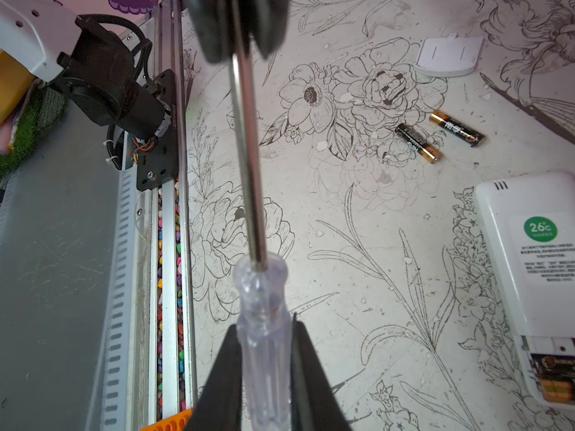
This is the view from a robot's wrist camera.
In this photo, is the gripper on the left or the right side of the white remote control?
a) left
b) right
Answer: a
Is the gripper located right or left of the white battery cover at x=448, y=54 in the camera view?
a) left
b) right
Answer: a
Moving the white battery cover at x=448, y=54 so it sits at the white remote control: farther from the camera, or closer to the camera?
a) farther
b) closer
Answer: b
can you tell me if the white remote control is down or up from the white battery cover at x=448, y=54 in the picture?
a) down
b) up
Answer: a
